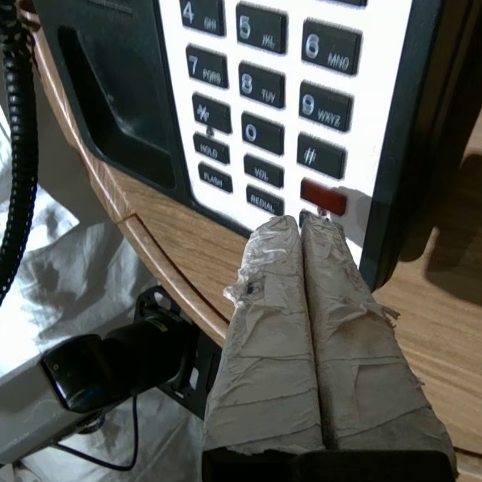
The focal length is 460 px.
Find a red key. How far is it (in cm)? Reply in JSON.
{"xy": [323, 198], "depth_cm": 13.7}
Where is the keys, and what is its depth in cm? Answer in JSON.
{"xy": [264, 86], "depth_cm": 12.3}
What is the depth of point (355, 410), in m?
0.075
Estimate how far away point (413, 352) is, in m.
0.197
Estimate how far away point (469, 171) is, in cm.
13.8
